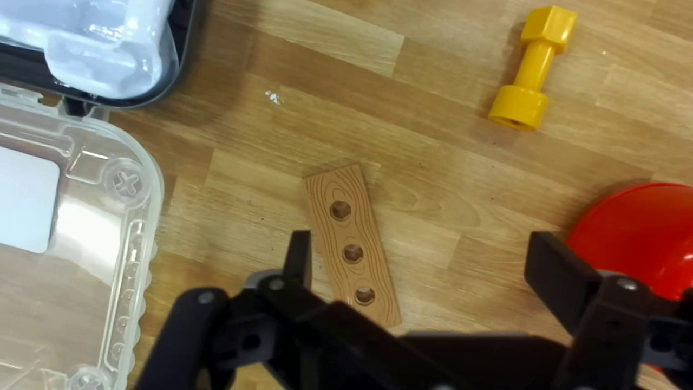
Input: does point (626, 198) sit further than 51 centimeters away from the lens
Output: Nope.
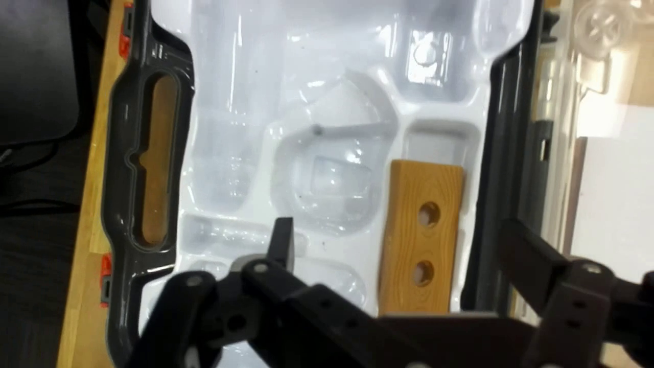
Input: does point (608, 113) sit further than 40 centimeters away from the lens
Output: Nope.
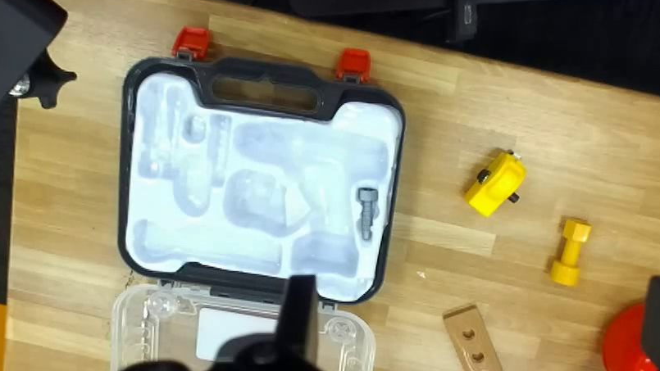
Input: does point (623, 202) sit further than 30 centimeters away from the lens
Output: Yep.
